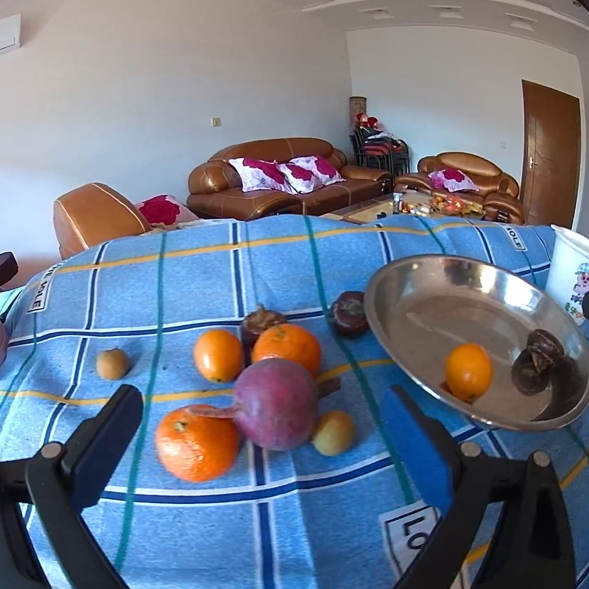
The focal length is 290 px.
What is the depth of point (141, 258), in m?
0.293
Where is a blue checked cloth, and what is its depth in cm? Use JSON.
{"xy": [298, 523], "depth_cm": 11.7}
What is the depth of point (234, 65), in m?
2.215
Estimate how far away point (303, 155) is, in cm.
284.3
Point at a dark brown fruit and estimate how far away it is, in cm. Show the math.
Position in the image: (346, 313)
Edges: (344, 291), (351, 338)
Apparent size = sqrt((351 - 344)^2 + (338 - 291)^2) = 48 px
Actual size ≈ 4.1 cm
Depth = focal length * actual size / apparent size = 290 * 4.1 / 48 = 24.8 cm
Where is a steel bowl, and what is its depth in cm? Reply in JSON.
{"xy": [426, 305], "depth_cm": 26.6}
